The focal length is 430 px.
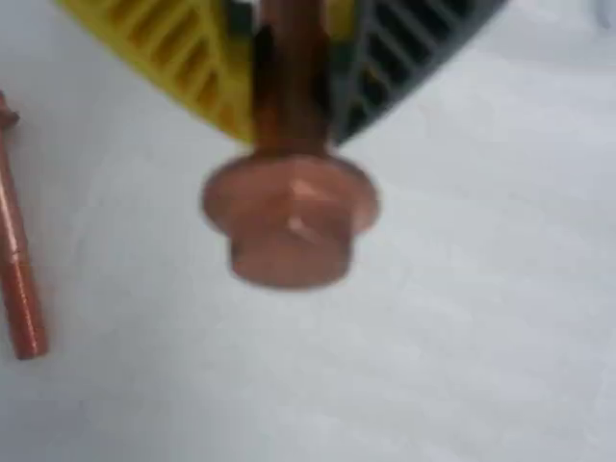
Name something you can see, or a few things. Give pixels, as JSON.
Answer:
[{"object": "copper bolt", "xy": [289, 217]}]

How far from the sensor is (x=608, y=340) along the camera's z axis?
0.239 m

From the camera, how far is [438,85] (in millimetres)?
260
